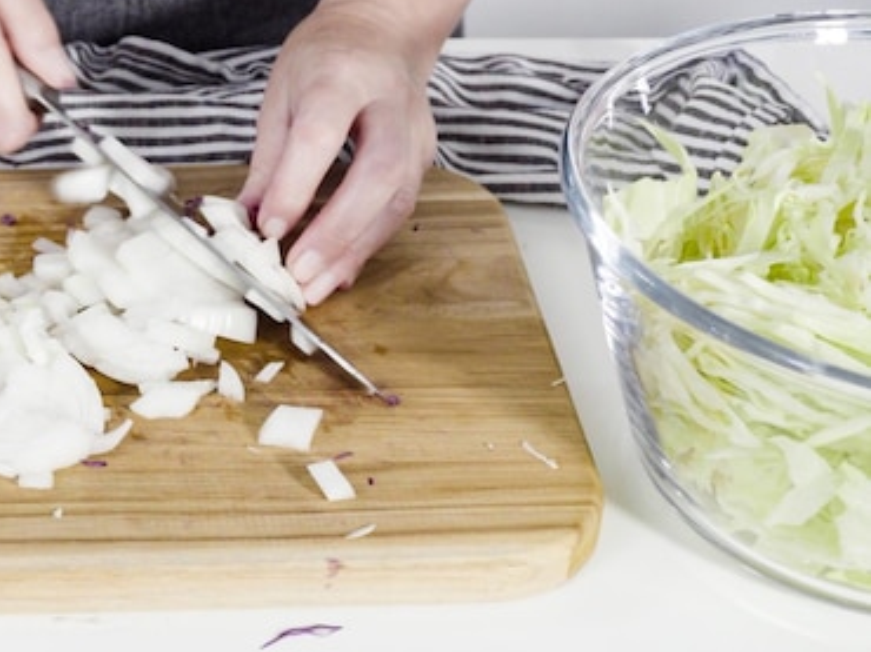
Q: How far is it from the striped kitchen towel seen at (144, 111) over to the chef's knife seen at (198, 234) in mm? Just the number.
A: 130
